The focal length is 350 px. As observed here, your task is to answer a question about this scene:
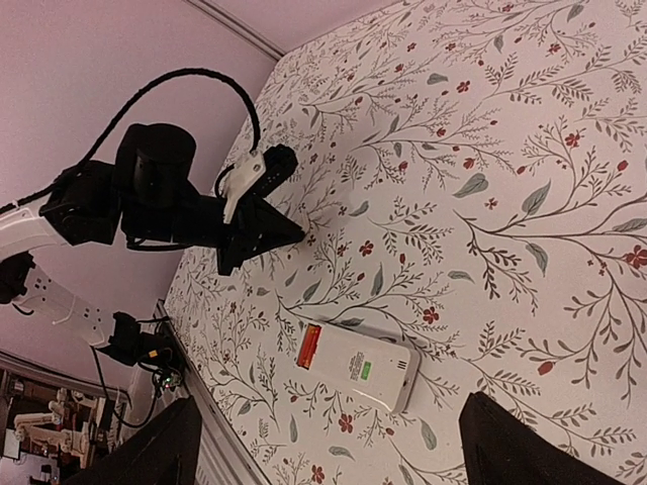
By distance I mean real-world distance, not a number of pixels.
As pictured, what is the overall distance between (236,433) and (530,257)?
38.9 cm

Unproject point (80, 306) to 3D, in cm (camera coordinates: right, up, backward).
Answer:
(-40.5, -10.9, -46.6)

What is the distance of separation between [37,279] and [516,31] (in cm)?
71.1

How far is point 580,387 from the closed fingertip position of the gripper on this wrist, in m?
0.17

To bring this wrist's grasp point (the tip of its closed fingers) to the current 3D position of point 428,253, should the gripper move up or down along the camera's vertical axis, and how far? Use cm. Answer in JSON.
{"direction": "up", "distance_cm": 4.2}

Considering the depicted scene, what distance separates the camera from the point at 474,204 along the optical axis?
0.875ft

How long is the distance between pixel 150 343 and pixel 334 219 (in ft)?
1.49

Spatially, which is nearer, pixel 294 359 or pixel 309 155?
pixel 294 359

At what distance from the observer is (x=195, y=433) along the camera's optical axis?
88 mm

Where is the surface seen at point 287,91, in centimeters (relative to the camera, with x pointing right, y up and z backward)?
(-7.8, 31.2, -67.2)

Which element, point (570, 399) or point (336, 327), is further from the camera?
point (336, 327)

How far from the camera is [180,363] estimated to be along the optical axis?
1.879 ft

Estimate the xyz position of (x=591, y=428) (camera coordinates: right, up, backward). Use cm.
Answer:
(15.9, -11.2, -14.1)

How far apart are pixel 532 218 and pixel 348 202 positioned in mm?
211

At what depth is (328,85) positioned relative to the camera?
54.4cm

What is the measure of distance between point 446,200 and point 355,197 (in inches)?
4.72

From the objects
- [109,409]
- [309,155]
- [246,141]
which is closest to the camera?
[309,155]

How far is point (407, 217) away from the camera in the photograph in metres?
0.32

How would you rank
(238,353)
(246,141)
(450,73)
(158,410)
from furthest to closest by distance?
(246,141) → (158,410) → (238,353) → (450,73)

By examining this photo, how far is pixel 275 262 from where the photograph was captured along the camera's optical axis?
0.46 metres

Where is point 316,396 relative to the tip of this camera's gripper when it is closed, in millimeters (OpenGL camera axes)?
(-9, -99, -221)

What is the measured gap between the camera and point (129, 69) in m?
0.66

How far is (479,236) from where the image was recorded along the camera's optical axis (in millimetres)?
253

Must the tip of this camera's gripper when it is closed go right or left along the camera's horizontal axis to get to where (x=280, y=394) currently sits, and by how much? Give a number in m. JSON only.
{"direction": "left", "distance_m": 0.050}

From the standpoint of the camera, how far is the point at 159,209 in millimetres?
313

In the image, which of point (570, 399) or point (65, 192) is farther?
point (65, 192)

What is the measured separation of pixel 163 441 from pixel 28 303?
20.34 inches
